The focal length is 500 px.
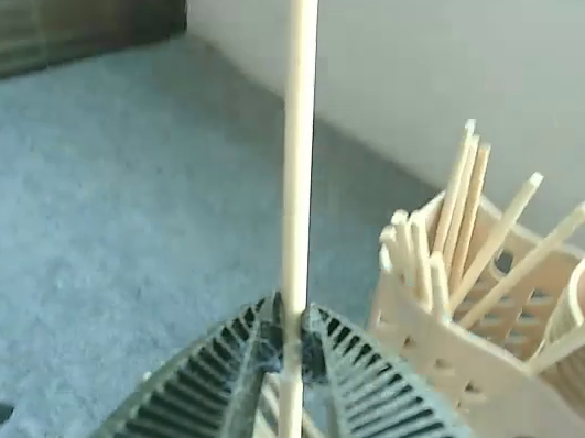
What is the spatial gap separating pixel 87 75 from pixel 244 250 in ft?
1.172

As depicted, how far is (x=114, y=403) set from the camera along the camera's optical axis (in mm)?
323

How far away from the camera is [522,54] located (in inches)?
15.51

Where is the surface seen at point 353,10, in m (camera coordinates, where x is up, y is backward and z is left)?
(0.209, -0.494, -0.061)

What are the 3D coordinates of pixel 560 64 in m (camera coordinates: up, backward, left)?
(0.121, -0.377, -0.209)

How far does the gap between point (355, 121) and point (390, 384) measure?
0.488 metres

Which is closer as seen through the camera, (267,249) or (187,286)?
(187,286)

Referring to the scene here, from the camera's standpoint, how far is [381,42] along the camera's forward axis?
0.487 m

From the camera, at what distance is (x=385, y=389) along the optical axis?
0.093m

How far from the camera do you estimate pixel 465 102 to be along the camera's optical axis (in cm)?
44.9

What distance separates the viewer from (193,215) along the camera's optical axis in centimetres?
45.8

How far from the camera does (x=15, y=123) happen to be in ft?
1.780

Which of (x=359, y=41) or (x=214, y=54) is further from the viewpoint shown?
(x=214, y=54)

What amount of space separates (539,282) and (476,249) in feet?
0.108

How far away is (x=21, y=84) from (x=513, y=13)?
538 mm

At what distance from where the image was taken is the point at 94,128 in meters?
0.548

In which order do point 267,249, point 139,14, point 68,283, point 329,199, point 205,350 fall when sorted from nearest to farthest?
point 205,350
point 68,283
point 267,249
point 329,199
point 139,14

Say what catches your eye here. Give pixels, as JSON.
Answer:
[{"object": "basket", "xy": [476, 337]}, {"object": "chopstick", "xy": [300, 161]}]
